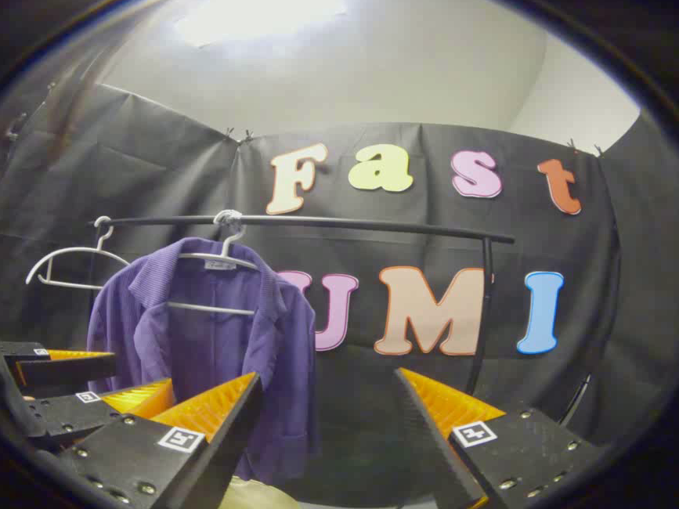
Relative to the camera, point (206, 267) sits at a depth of 38 cm.
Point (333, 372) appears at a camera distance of 73 cm.
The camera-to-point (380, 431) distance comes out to 62 cm.
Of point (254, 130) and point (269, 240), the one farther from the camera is point (254, 130).
